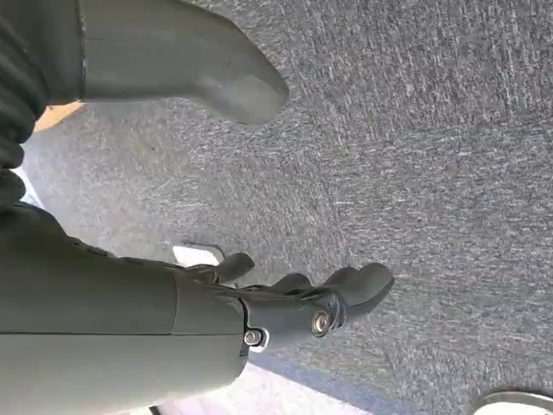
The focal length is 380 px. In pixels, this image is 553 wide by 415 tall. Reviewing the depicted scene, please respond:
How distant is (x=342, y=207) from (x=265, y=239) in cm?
32.0

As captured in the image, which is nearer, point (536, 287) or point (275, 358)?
point (536, 287)

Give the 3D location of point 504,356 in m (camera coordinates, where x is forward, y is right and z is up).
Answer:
(0.726, 0.457, -0.299)

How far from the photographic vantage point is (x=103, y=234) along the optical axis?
79.99 inches

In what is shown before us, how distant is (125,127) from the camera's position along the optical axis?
1.33 metres

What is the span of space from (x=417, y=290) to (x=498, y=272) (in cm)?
18.3

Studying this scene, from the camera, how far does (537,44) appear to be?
484 millimetres

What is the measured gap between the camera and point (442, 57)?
22.28 inches

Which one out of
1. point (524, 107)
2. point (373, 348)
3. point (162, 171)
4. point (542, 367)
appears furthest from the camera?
point (162, 171)

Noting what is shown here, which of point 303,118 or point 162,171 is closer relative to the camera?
point 303,118

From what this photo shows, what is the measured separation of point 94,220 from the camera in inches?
79.00

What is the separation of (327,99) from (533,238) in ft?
1.44

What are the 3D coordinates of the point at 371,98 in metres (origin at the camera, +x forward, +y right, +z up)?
(0.675, 0.172, 0.197)

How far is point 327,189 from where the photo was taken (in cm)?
84.6

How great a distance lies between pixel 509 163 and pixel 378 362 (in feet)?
2.16

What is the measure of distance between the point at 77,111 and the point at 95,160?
0.710 feet

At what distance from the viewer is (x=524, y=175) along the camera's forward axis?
1.844 ft

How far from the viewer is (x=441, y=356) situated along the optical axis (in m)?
0.84

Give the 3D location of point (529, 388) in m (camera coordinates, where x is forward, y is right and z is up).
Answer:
(0.719, 0.504, -0.362)

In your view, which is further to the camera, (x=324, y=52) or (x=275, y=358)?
(x=275, y=358)

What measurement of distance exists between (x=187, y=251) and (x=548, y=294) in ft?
3.73

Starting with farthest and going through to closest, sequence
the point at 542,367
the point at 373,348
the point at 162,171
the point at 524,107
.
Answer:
the point at 162,171
the point at 373,348
the point at 542,367
the point at 524,107

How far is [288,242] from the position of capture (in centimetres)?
102.5
